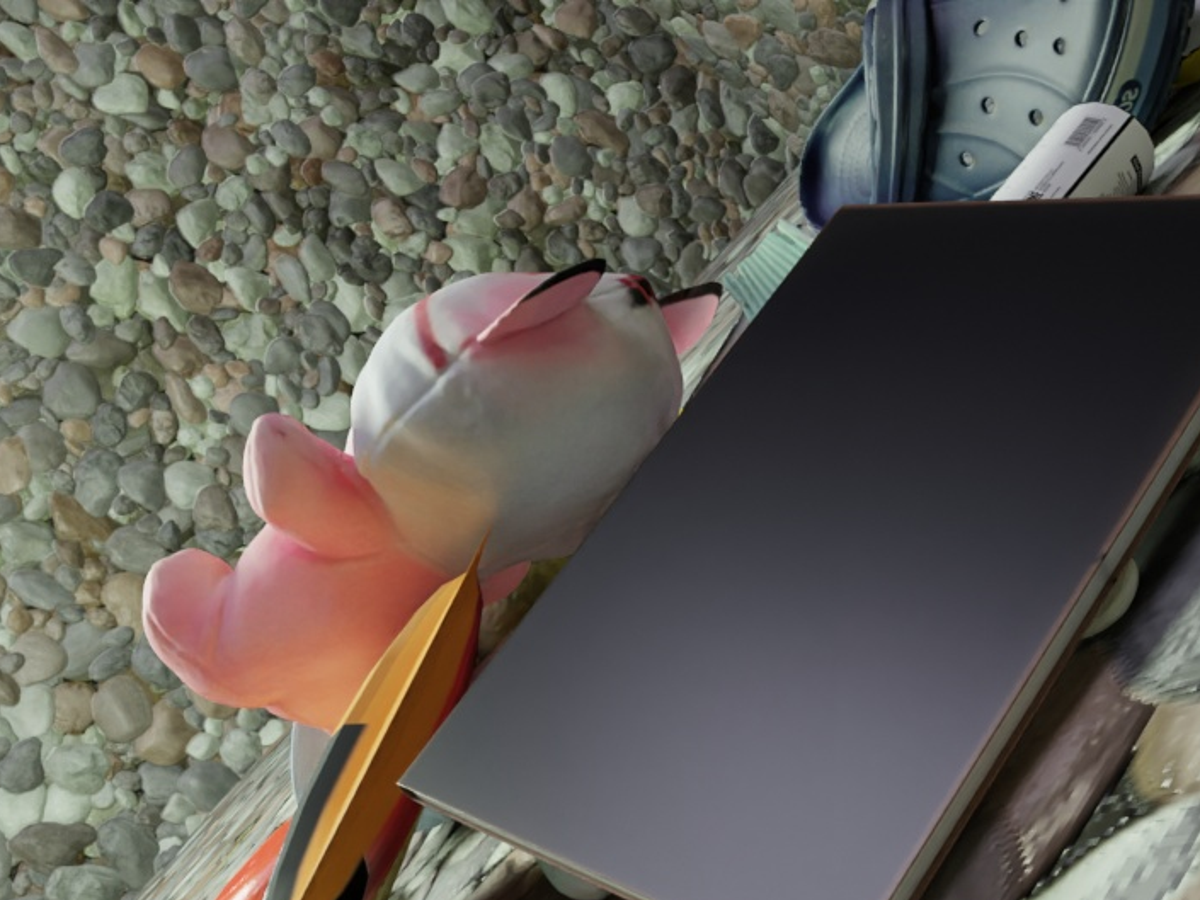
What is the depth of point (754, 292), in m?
0.40
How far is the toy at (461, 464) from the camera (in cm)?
53.0
